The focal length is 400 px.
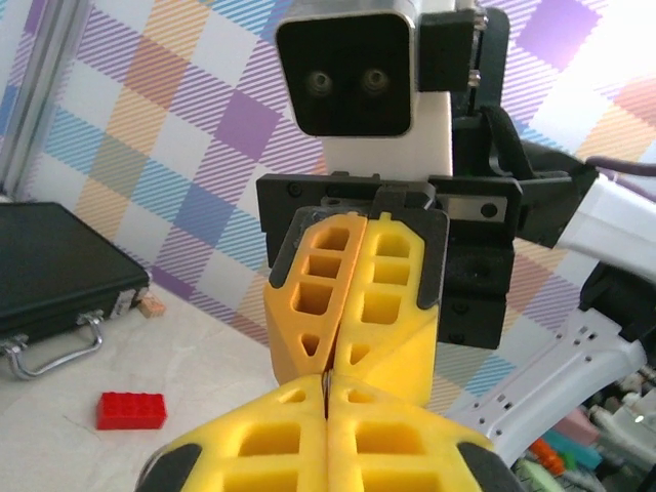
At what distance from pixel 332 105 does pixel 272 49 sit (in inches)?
22.73

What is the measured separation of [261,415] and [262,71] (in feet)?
2.183

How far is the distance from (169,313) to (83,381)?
19.4cm

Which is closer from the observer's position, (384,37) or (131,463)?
(384,37)

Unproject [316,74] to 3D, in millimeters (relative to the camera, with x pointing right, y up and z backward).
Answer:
(-2, 56, -130)

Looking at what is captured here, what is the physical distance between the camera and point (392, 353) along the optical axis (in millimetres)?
97

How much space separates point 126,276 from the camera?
1.721 feet

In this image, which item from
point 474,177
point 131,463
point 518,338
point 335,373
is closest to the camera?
point 335,373

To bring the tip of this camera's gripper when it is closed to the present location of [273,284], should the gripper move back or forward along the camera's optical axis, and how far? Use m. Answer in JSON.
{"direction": "forward", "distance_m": 0.025}

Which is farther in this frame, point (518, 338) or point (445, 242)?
point (518, 338)

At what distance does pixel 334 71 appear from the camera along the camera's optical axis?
0.128 metres

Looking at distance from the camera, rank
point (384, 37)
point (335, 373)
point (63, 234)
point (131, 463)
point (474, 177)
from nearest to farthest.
point (335, 373) < point (384, 37) < point (474, 177) < point (131, 463) < point (63, 234)

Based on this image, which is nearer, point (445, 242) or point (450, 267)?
point (445, 242)

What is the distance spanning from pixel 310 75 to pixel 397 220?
0.181 feet

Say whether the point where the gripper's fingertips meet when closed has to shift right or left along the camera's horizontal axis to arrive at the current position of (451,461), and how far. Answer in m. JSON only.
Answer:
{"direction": "right", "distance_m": 0.018}

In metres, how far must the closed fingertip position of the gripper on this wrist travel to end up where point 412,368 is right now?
0.025

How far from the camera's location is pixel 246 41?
0.643 m

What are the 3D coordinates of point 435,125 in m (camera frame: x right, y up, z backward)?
(0.040, 0.044, -0.144)

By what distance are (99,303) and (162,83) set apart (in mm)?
391

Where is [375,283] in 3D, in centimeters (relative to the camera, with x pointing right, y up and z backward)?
(1.6, -1.1, -11.9)

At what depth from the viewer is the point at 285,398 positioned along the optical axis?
8.0 cm

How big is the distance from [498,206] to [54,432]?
1.386 feet

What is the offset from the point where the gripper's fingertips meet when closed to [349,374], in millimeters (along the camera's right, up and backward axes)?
(5, 5, -1)

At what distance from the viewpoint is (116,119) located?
69.3 cm

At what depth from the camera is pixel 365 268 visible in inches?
4.61

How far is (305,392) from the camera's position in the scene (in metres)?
0.082

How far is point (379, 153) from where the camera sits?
160mm
